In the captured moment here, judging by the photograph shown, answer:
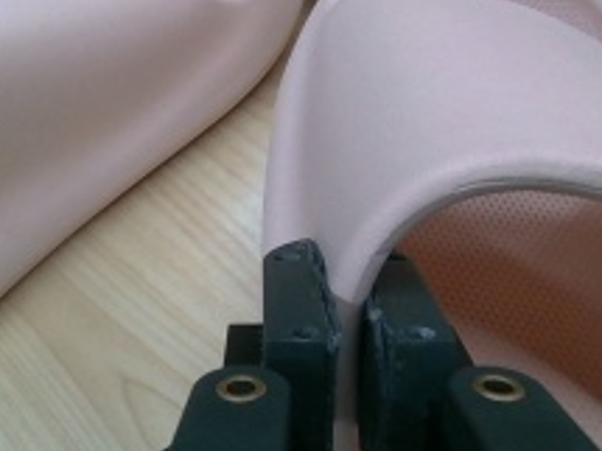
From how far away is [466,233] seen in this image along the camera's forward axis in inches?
6.34

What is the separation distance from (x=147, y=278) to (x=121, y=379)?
0.034 m

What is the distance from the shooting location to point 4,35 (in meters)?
0.165

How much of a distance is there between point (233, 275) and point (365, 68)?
9.0 cm

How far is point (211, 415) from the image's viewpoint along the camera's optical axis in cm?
6.5

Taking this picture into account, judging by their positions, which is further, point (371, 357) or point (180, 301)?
point (180, 301)

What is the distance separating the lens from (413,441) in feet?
0.249

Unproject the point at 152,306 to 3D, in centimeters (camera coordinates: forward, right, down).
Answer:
(19.6, -4.8, 2.7)

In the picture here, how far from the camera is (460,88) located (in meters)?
0.100

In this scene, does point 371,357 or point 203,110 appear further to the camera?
point 203,110

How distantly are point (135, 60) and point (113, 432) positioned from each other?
11.5cm

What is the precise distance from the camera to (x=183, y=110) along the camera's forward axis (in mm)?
214

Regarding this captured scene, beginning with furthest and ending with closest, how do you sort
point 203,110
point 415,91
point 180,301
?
point 203,110
point 180,301
point 415,91

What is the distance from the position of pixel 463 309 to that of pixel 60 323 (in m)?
0.131

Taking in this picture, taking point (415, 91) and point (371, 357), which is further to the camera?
point (415, 91)

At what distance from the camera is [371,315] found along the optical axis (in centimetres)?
8.2

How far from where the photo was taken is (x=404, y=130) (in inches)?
3.79

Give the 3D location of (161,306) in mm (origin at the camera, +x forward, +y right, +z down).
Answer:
(195, -45, 26)

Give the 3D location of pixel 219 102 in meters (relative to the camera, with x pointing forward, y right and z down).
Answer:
(0.219, -0.029, -0.044)

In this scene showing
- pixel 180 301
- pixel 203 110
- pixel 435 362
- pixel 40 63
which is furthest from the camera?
pixel 203 110

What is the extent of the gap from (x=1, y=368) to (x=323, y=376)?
16.2cm

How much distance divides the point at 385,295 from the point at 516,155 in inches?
1.02

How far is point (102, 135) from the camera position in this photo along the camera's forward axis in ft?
0.647
